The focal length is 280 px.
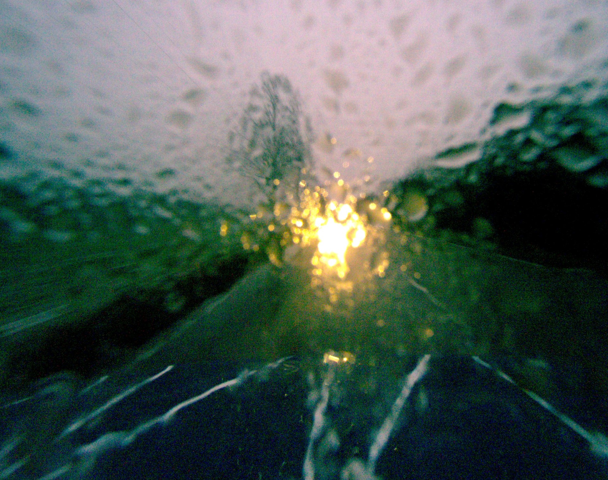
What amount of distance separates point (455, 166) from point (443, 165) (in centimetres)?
254

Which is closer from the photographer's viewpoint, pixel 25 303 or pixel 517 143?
pixel 25 303

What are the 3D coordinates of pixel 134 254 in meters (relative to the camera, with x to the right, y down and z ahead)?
(-13.77, 1.07, 24.84)

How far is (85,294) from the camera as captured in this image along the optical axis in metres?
11.5

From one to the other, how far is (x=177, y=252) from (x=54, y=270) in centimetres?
810

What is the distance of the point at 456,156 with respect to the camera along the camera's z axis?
27358mm

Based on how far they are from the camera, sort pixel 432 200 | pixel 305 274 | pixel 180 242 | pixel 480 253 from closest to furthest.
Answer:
pixel 305 274
pixel 480 253
pixel 432 200
pixel 180 242

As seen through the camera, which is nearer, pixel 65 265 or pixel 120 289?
pixel 120 289

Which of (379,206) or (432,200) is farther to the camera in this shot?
(379,206)

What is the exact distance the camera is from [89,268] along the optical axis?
735 inches

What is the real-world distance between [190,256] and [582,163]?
24.7 metres

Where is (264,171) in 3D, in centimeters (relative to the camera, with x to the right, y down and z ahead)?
(-328, -609, 2445)

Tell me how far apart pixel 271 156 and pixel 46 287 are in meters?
14.3

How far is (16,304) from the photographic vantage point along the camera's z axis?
39.2ft

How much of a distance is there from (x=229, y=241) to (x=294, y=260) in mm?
25234

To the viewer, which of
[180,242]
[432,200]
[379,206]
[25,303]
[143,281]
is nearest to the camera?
[25,303]

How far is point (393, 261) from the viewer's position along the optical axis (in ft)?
30.5

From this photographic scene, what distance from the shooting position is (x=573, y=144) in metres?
16.8

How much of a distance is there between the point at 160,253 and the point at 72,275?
27.4 feet

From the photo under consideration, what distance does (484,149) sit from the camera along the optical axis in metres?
22.6

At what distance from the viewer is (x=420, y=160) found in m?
33.9

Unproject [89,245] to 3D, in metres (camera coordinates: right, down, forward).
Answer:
(-23.58, 0.44, 34.13)

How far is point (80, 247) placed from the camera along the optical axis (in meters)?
32.4
